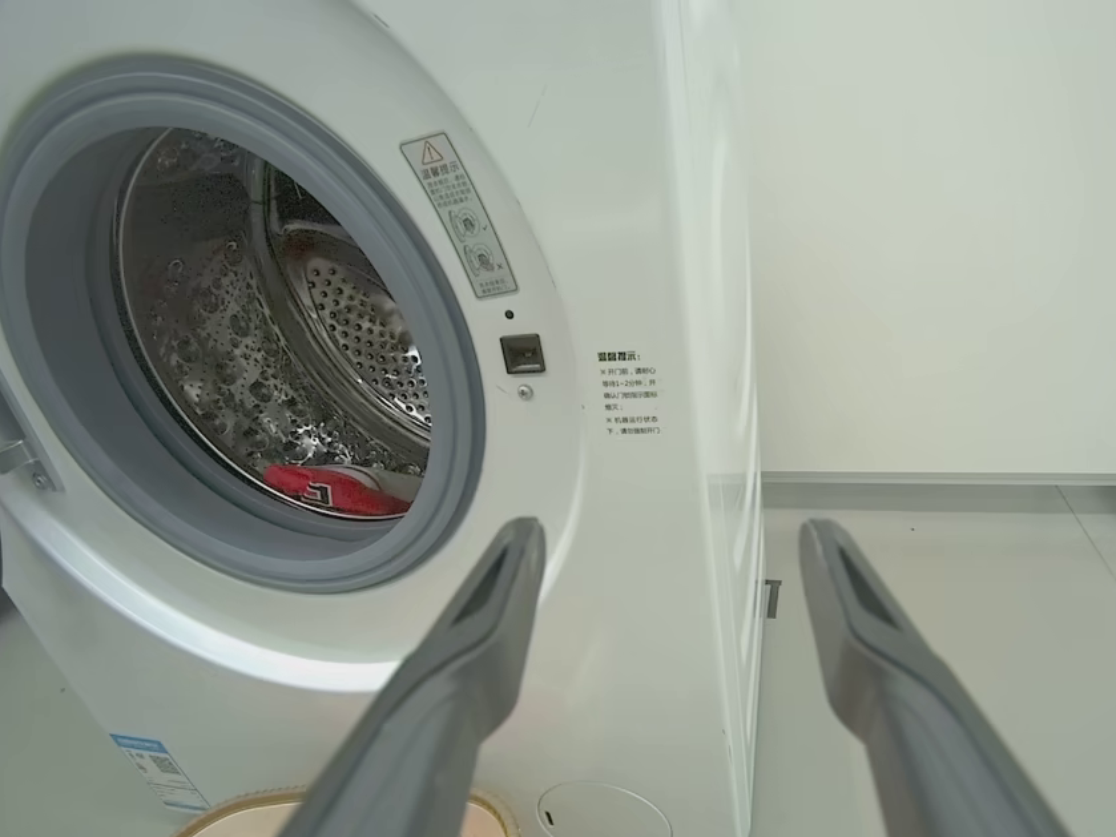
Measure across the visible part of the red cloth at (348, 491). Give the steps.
Real span ≈ 9.2 cm
Opposite edges: (271, 486), (391, 495)
Apparent span = √((391 - 271)² + (495 - 486)²) = 120 px
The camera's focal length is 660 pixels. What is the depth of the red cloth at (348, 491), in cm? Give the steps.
Depth = focal length × real span / apparent span = 660 × 9.2 / 120 = 50.6 cm
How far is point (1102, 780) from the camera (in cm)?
56.4
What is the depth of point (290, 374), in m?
0.69
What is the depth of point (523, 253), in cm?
30.8
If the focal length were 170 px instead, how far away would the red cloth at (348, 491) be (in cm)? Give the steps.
Depth = focal length × real span / apparent span = 170 × 9.2 / 120 = 13.0 cm
